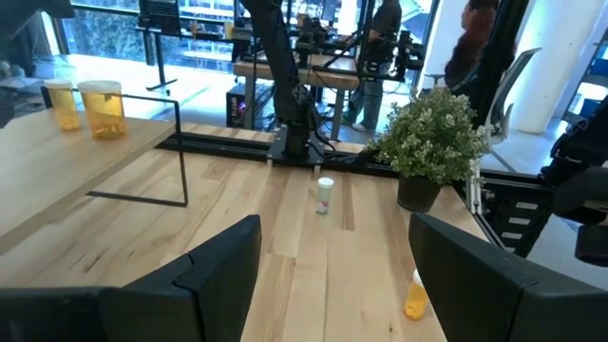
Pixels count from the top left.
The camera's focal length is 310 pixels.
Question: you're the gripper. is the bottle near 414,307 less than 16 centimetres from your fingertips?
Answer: No

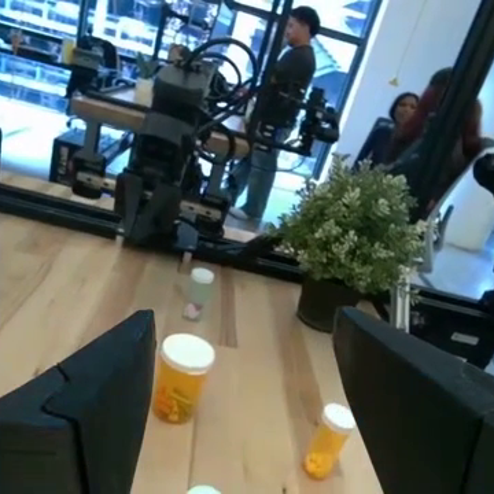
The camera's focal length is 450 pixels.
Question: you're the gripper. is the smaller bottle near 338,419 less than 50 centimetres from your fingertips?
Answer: Yes

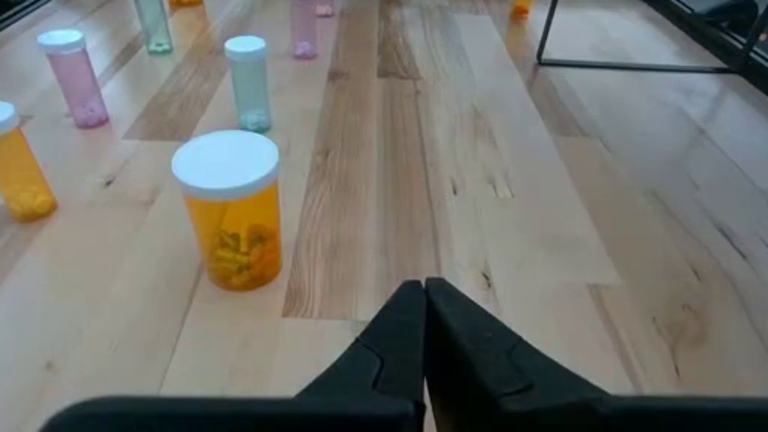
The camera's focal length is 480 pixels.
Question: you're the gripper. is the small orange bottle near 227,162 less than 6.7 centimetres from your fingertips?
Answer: No

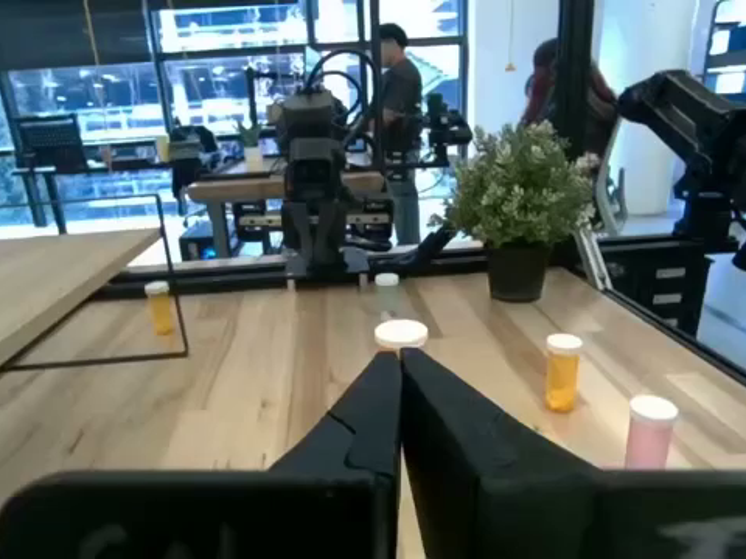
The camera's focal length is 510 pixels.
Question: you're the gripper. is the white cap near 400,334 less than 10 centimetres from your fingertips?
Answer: No

